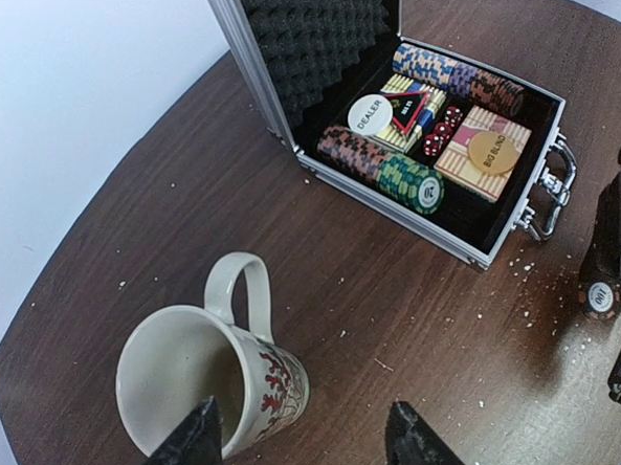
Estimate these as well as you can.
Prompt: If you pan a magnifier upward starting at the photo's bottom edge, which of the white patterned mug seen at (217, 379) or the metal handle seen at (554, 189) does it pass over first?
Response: The white patterned mug.

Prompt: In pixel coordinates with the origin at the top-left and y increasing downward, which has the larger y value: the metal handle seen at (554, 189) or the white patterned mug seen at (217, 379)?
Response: The white patterned mug.

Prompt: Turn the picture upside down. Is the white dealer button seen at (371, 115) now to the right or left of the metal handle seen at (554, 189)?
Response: Right.

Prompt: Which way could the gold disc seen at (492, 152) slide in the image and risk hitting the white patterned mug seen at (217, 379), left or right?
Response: Left.

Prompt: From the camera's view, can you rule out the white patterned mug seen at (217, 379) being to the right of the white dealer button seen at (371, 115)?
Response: Yes.

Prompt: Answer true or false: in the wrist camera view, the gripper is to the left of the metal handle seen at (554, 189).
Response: True.

